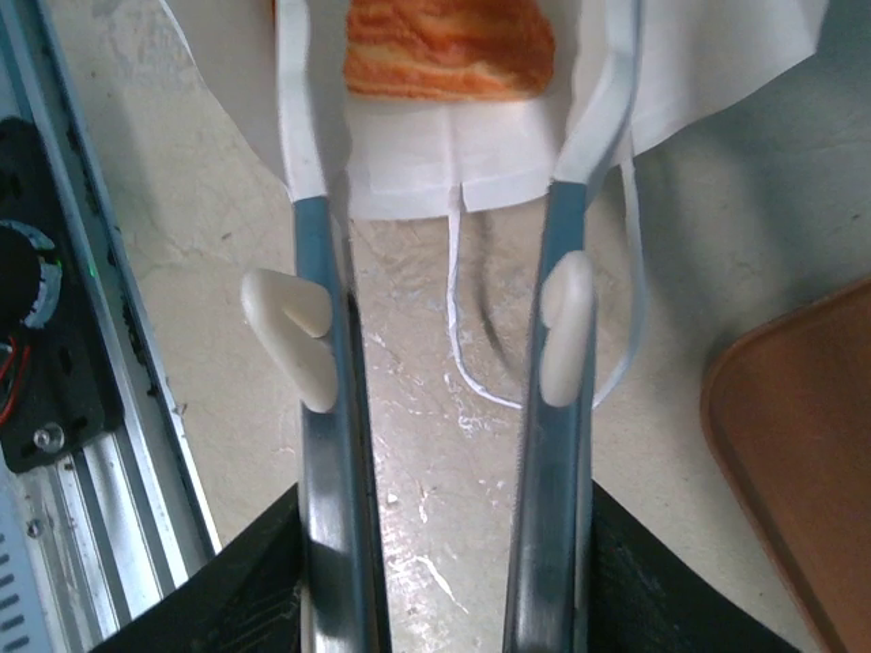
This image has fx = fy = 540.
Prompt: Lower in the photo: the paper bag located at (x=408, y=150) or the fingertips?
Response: the fingertips

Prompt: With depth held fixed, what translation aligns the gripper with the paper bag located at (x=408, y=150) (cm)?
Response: left 1.6cm; up 3.2cm

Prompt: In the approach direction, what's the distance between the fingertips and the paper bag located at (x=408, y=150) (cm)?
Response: 17.1cm

